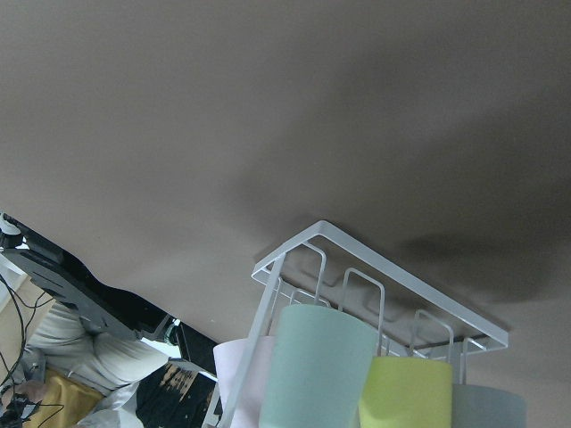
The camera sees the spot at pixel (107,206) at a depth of 43.3 centimeters.
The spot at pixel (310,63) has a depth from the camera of 23.0 centimeters.
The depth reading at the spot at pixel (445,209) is 28.8 centimeters.
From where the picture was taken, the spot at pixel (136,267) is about 53.8 centimeters away.
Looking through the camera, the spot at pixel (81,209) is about 45.4 centimeters away.
